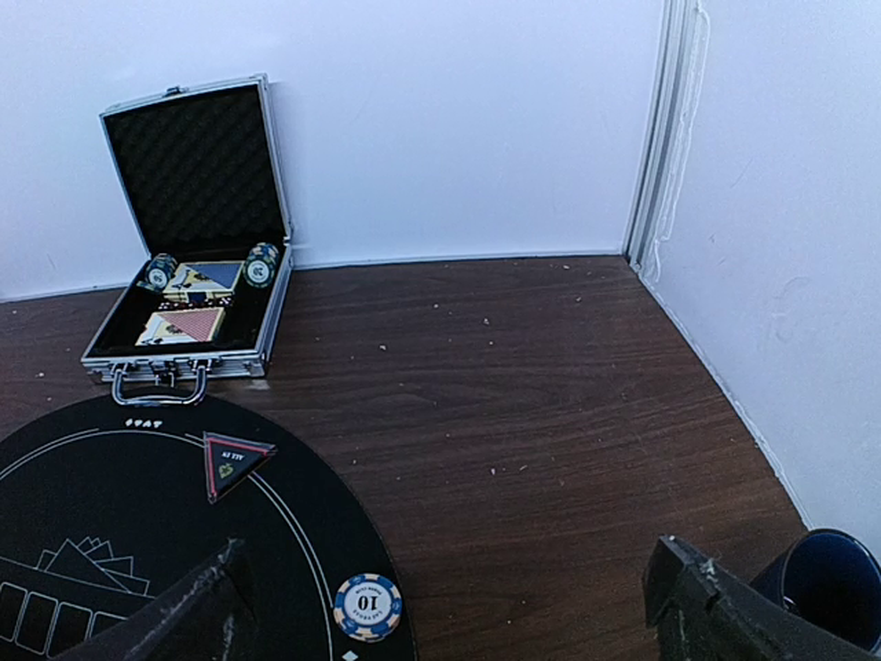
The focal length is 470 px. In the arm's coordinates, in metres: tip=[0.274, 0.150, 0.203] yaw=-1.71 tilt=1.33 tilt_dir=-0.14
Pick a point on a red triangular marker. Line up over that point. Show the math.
Red triangular marker: at (234, 457)
Going straight down, the gripper lands: below the image
Offset right in the image: about -0.172 m
Offset up in the image: about 0.162 m
Image right, in the arm's axes = (cos(yaw), sin(yaw)) = (cos(-1.71), sin(-1.71)) = (-0.139, -0.990)
Image up, in the arm's axes = (-sin(yaw), cos(yaw)) = (0.990, -0.139)
Move = offset right * image right + offset up * image up = -0.172 * (-0.139, -0.990) + 0.162 * (0.990, -0.139) = (0.184, 0.148) m
Target = tip + move = (0.274, 0.150) + (0.184, 0.148) = (0.458, 0.298) m
Length of the move = sqrt(0.184^2 + 0.148^2) = 0.236 m
Lined up already (within 0.02 m)? 0.236 >= 0.02, so no
